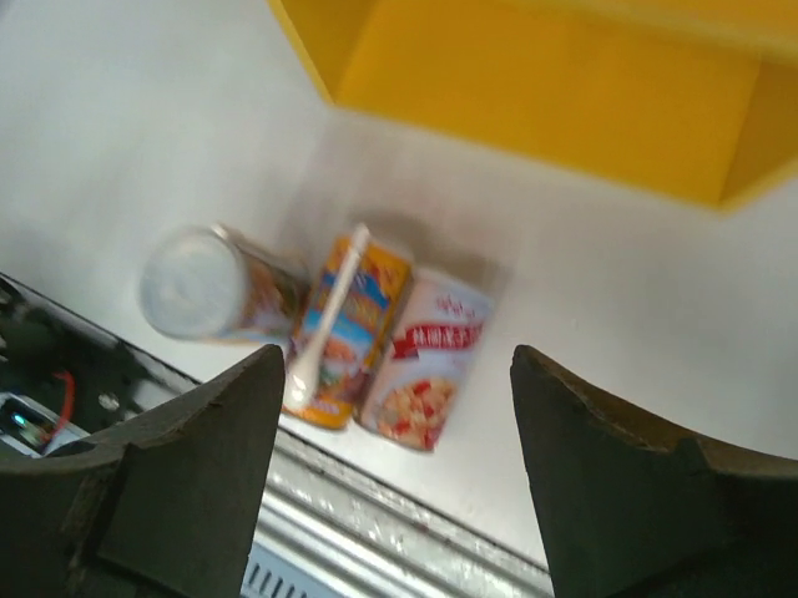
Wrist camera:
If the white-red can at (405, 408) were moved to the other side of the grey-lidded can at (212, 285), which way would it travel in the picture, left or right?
left
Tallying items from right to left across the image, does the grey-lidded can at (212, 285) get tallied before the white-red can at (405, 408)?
no
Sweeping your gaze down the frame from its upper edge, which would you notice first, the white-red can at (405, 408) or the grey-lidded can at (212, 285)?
the grey-lidded can
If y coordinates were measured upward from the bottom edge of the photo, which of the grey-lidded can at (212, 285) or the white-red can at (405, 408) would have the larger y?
the grey-lidded can
